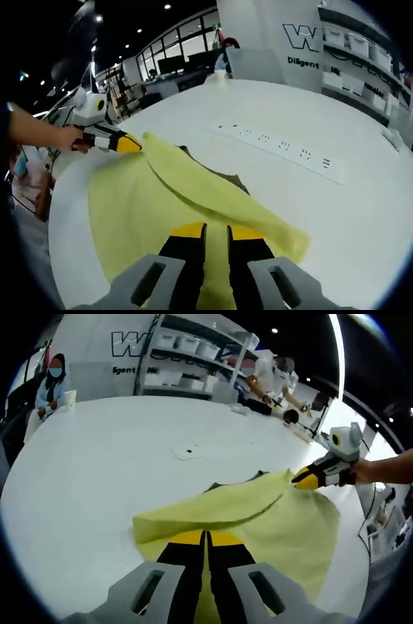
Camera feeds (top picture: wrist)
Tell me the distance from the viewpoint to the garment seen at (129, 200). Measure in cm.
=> 17cm.
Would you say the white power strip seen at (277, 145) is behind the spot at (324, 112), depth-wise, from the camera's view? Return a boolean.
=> False
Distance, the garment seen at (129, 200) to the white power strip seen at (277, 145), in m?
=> 0.26m.
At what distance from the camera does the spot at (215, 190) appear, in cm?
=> 16cm.
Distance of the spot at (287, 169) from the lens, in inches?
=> 7in.
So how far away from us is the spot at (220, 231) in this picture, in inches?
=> 5in.
